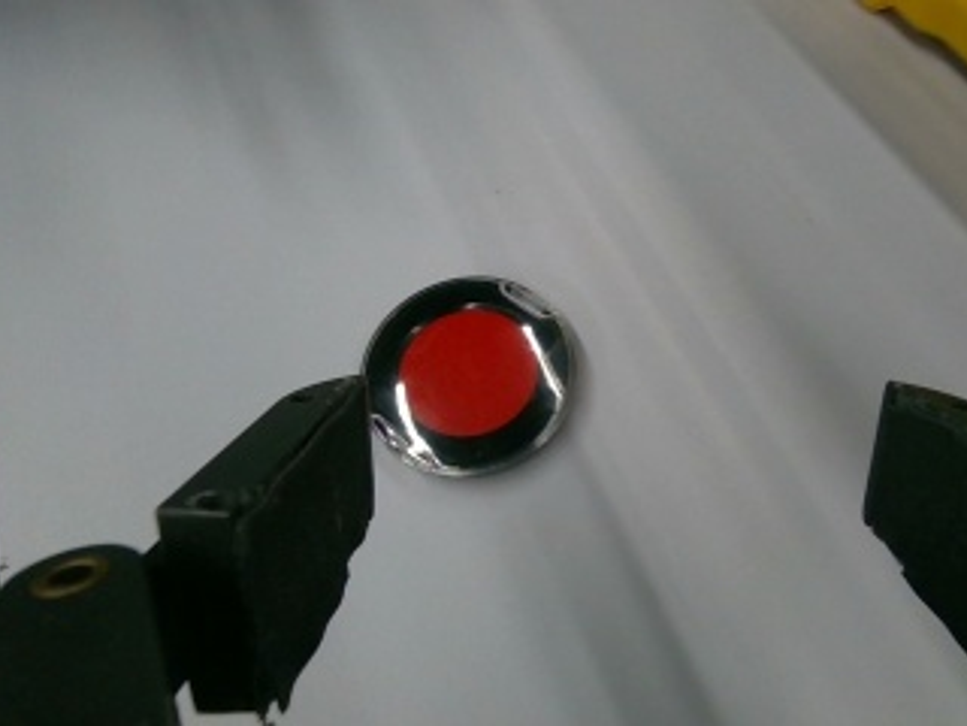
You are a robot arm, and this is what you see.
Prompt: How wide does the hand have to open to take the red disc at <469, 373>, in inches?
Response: 1.5 in.

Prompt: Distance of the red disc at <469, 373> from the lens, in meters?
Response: 0.190 m.

